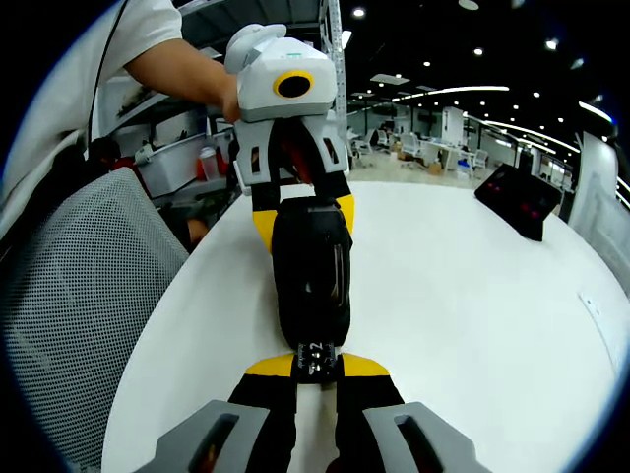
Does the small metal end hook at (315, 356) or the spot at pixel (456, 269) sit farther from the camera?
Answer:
the spot at pixel (456, 269)
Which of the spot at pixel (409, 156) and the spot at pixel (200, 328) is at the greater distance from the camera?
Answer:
the spot at pixel (409, 156)
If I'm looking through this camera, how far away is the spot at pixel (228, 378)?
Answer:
118 millimetres
